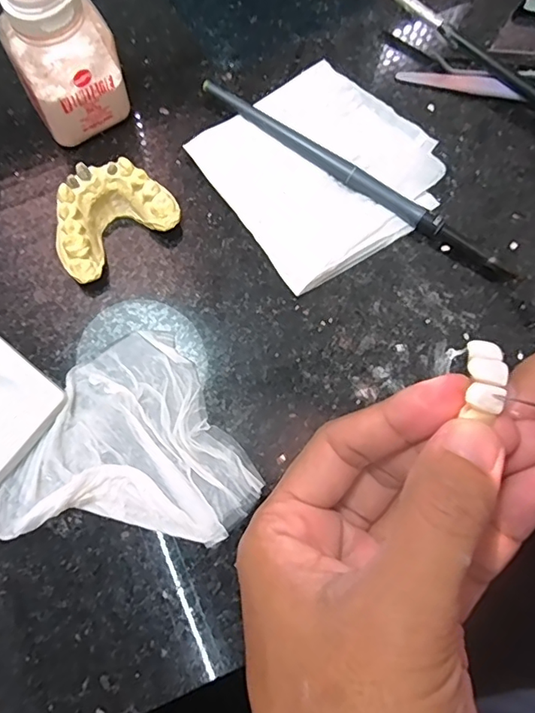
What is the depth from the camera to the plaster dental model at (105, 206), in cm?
21.7
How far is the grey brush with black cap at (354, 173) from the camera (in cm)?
22.7
